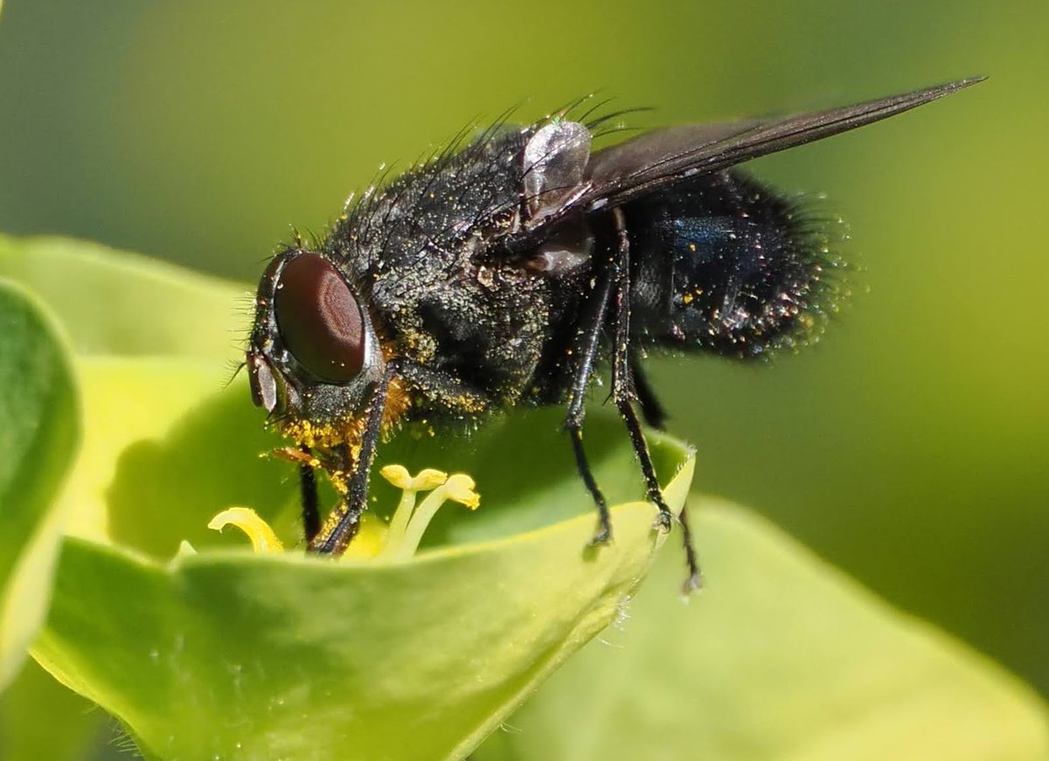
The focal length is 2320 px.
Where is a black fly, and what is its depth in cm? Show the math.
Pixel: (535, 289)
Edges: (252, 389), (976, 79)
Span in the image = √((976 - 252)² + (389 - 79)²) = 788 px
Physical span ≈ 1.1 cm
Distance from the camera = focal length · physical span / span in the image = 2320 · 1.1 / 788 = 3.2 cm
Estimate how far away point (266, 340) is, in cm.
3.0
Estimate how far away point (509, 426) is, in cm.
3.2
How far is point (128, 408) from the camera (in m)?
0.031
